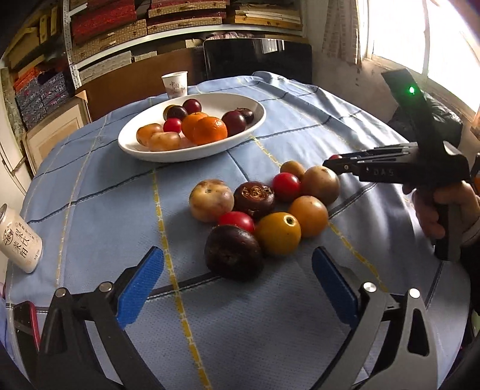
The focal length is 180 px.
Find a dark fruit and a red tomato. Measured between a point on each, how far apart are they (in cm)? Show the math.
Dark fruit: pixel (232, 252), depth: about 12.0 cm
Red tomato: pixel (285, 184), depth: about 17.8 cm
Offset across the image: about 7.1 cm
Depth offset = 17.8 - 12.0 = 5.8 cm
Distance = sqrt(offset across the image^2 + depth offset^2) = sqrt(7.1^2 + 5.8^2) = 9.2 cm
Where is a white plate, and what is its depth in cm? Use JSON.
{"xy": [215, 104], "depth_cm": 36.3}
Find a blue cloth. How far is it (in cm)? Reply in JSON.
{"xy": [99, 206], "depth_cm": 19.6}
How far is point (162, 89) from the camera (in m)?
1.03
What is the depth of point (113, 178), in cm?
23.2
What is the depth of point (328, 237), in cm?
15.9
